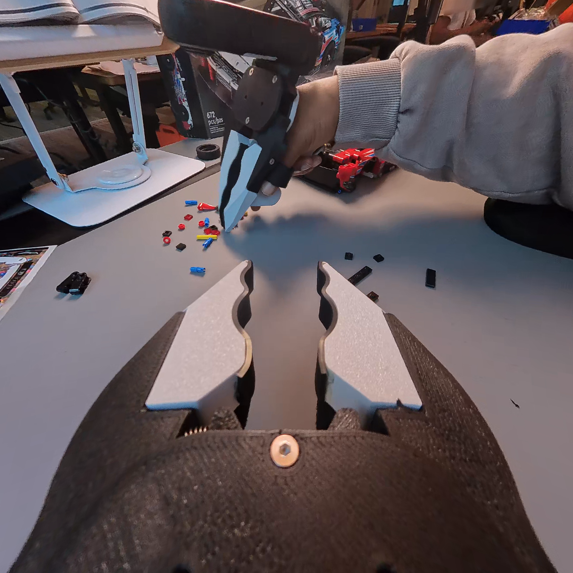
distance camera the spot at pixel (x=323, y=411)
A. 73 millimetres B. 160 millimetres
B
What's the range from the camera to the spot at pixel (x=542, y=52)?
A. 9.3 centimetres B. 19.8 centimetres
B
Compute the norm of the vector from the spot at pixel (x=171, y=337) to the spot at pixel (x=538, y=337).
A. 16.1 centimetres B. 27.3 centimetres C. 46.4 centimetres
B
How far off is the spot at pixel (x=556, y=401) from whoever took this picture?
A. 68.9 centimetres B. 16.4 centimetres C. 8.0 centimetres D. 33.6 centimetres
B
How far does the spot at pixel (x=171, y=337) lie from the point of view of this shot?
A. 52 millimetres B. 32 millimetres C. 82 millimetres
C
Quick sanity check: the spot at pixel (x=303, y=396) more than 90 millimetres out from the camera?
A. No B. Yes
B
